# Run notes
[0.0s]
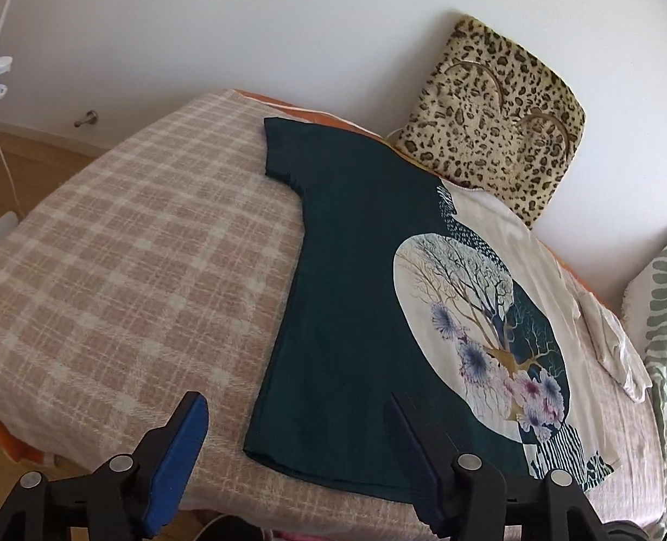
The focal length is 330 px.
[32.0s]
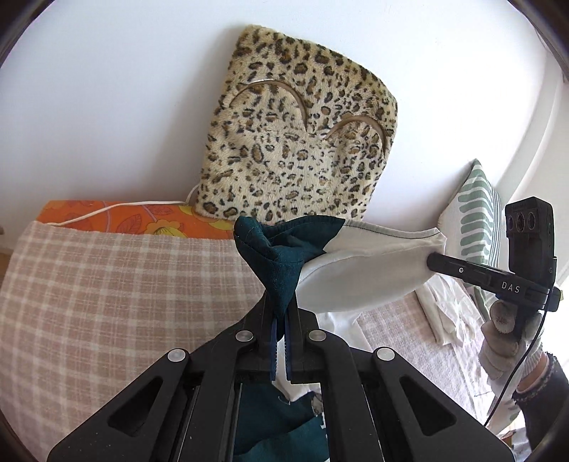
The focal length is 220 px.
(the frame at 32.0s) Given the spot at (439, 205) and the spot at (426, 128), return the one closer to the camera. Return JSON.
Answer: {"estimate": "spot at (426, 128)"}
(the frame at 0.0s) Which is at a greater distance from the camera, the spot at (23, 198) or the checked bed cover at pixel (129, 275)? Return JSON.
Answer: {"estimate": "spot at (23, 198)"}
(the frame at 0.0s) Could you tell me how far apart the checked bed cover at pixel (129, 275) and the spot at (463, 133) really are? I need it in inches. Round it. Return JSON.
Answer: {"estimate_in": 25}
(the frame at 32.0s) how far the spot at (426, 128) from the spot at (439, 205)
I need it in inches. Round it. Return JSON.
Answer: {"estimate_in": 15}
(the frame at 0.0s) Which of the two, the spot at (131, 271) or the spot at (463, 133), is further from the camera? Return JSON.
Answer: {"estimate": "spot at (463, 133)"}
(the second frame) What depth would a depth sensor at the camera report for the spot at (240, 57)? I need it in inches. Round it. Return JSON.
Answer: {"estimate_in": 10}
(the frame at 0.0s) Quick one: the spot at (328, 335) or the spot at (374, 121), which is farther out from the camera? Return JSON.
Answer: {"estimate": "spot at (374, 121)"}
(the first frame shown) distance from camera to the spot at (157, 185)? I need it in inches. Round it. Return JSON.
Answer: {"estimate_in": 12}
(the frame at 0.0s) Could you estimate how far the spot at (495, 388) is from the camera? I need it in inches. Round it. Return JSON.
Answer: {"estimate_in": 11}
